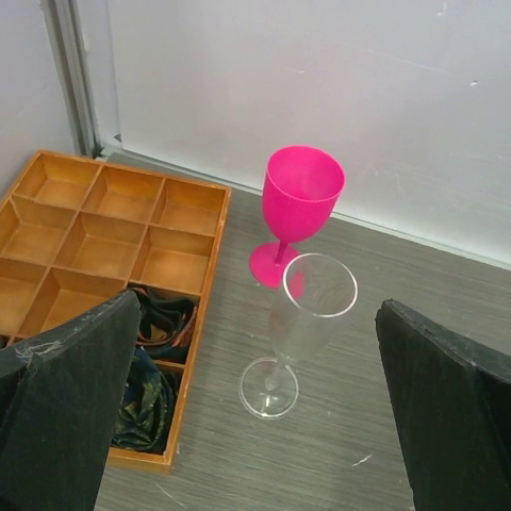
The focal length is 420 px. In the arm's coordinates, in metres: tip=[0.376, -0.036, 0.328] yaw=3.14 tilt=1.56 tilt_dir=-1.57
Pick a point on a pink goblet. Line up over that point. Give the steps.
Pink goblet: at (303, 178)
Spot straight below the gripper: (200, 481)
Gap right in the image: about 0.082 m
Gap up in the image: about 0.292 m
Image right, in the arm's axes = (cos(yaw), sin(yaw)) = (cos(3.14), sin(3.14)) = (-1.000, 0.002)
Image up, in the arm's axes = (-sin(yaw), cos(yaw)) = (-0.002, -1.000)
Move = gap right * image right + gap up * image up = 0.082 * (-1.000, 0.002) + 0.292 * (-0.002, -1.000) = (-0.083, -0.292) m
Target = tip + move = (0.376, -0.036) + (-0.083, -0.292) = (0.293, -0.328) m
Length of the move = sqrt((-0.083)^2 + (-0.292)^2) = 0.304 m
Already lined up (within 0.02 m)? 0.304 >= 0.02, so no
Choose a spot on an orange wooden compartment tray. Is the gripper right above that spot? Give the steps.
Orange wooden compartment tray: at (84, 228)
Spot straight below the gripper: (200, 481)
Gap right in the image: about -0.173 m
Gap up in the image: about 0.273 m
Image right, in the arm's axes = (cos(yaw), sin(yaw)) = (cos(3.14), sin(3.14)) = (-1.000, 0.002)
Image up, in the arm's axes = (-sin(yaw), cos(yaw)) = (-0.002, -1.000)
Move = gap right * image right + gap up * image up = -0.173 * (-1.000, 0.002) + 0.273 * (-0.002, -1.000) = (0.172, -0.273) m
Target = tip + move = (0.376, -0.036) + (0.172, -0.273) = (0.548, -0.309) m
Length of the move = sqrt(0.172^2 + (-0.273)^2) = 0.323 m
Lined up (within 0.02 m)? 0.323 >= 0.02, so no
